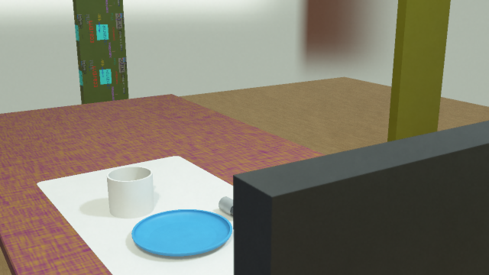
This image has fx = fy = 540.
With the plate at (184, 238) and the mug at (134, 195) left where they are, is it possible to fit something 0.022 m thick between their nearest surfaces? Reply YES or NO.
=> YES
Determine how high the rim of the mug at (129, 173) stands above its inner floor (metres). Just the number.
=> 0.065
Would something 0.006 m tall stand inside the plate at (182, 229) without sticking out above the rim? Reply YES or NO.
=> YES
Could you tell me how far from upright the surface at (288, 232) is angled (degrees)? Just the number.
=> 0
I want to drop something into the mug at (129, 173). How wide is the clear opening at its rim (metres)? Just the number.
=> 0.073
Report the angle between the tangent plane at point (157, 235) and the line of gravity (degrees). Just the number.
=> 90
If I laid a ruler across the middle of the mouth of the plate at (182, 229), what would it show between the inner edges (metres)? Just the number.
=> 0.151
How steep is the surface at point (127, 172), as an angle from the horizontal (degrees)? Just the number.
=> 90
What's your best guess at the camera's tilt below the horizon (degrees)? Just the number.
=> 16
